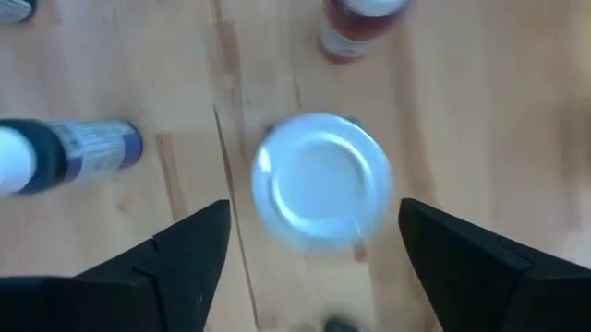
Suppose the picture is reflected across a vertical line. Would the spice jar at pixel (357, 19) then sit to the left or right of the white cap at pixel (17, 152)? left
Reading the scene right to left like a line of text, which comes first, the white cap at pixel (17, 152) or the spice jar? the spice jar
